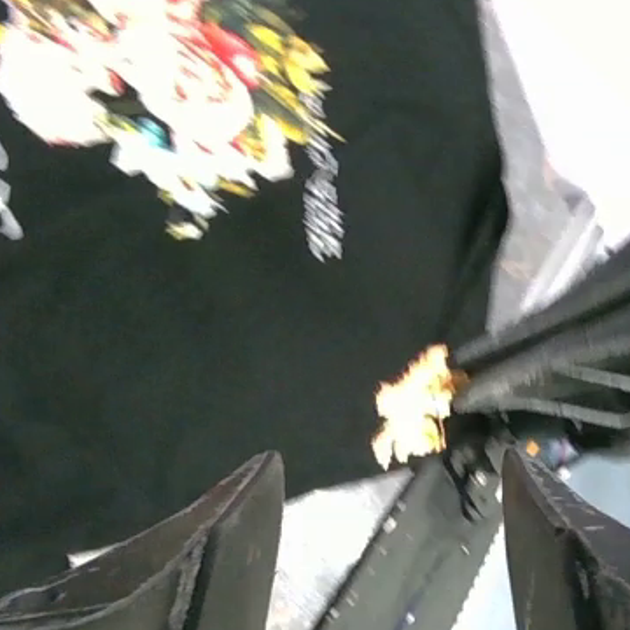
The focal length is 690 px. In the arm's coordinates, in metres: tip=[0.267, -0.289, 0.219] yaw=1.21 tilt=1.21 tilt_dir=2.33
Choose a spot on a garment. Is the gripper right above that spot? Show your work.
Garment: at (163, 198)
Going straight down, the gripper lands at: (25, 454)
Offset right in the picture ≈ 0.059 m
Offset up in the picture ≈ 0.128 m
Picture right, in the arm's axes = (cos(yaw), sin(yaw)) = (cos(1.21), sin(1.21)) = (0.353, 0.936)
Picture up, in the arm's axes = (-sin(yaw), cos(yaw)) = (-0.936, 0.353)
Move = offset right × picture right + offset up × picture up = 0.059 × (0.353, 0.936) + 0.128 × (-0.936, 0.353) = (-0.099, 0.100) m
Goal = tip + move = (0.267, -0.289) + (-0.099, 0.100) = (0.168, -0.189) m
Length of the move = √((-0.099)² + 0.100²) = 0.141 m
Lined up (within 0.02 m)? 0.141 ≥ 0.02, so no
